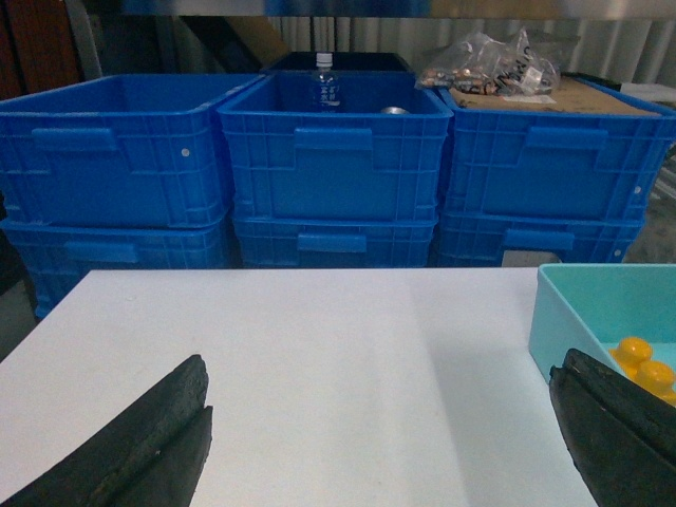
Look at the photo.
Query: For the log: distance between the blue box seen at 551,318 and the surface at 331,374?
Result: 8.7 inches
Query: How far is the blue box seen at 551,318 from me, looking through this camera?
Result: 15.8 inches
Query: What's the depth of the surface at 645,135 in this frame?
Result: 23.1 inches
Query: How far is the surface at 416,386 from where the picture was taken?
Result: 16.6 inches
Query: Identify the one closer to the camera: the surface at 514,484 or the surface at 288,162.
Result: the surface at 514,484
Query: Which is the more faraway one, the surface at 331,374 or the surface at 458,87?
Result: the surface at 458,87
